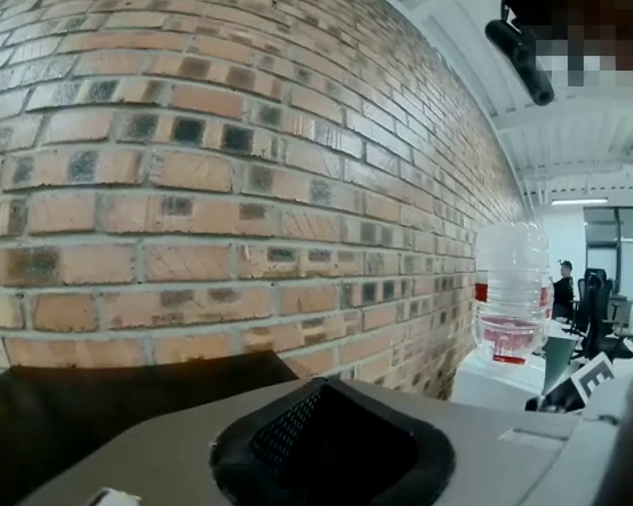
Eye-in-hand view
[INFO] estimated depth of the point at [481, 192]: 90 centimetres.
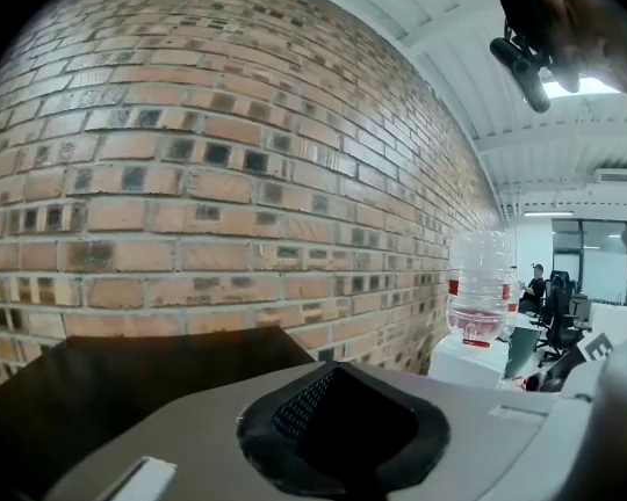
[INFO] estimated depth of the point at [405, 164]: 57 centimetres.
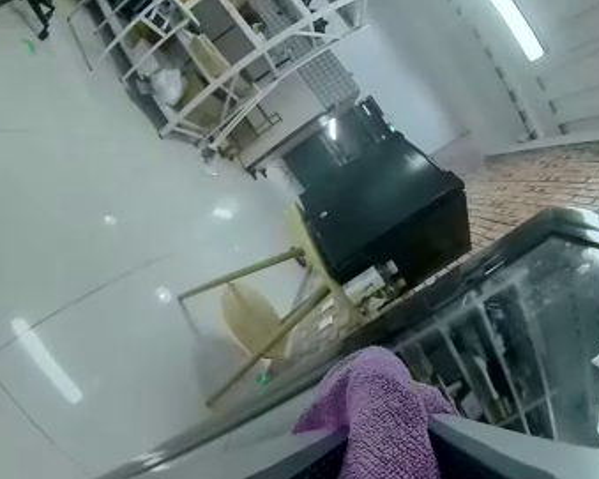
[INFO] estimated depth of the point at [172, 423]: 79 centimetres.
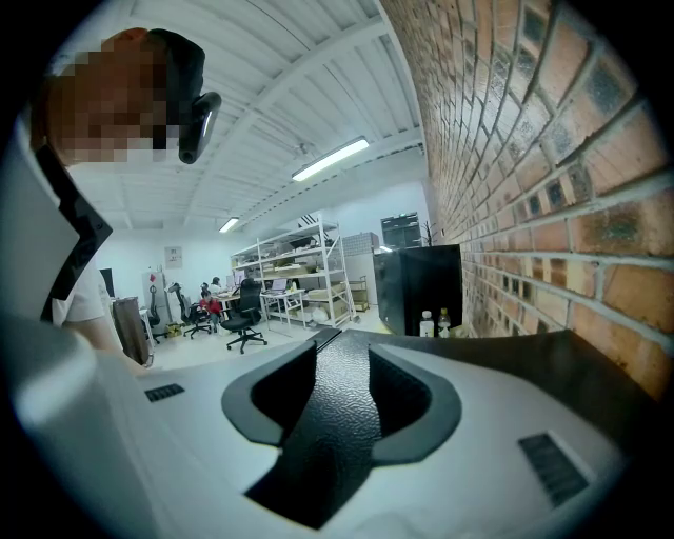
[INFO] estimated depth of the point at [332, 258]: 323 centimetres.
